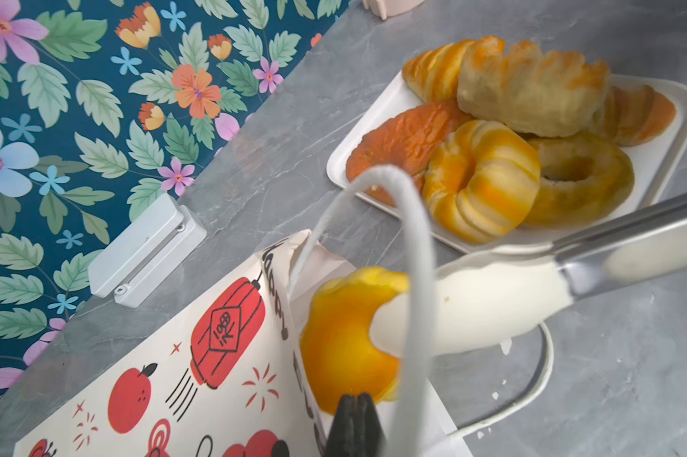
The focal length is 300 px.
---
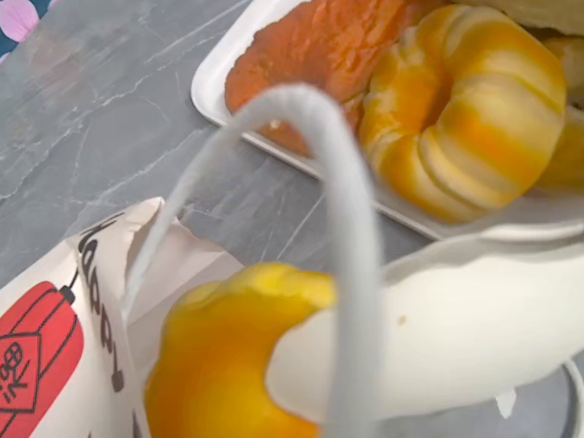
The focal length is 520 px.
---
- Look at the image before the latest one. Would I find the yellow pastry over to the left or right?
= right
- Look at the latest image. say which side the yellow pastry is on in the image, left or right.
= right
